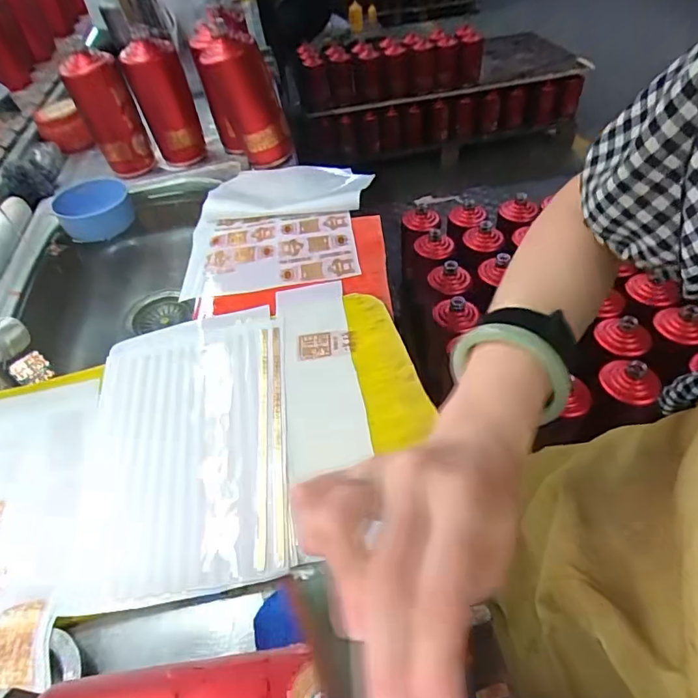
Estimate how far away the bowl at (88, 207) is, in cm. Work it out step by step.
Opposite edges: (52, 210), (134, 210)
Actual size ≈ 12.4 cm
Size in the image = 134 - 52 = 82 px
Focal length ≈ 480 px
Depth = focal length * actual size / size in the image = 480 * 12.4 / 82 = 72.6 cm
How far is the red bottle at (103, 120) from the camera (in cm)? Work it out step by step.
Opposite edges: (79, 50), (138, 176)
Actual size ≈ 21.8 cm
Size in the image = sqrt((138 - 79)^2 + (176 - 50)^2) = 139 px
Depth = focal length * actual size / size in the image = 480 * 21.8 / 139 = 75.3 cm
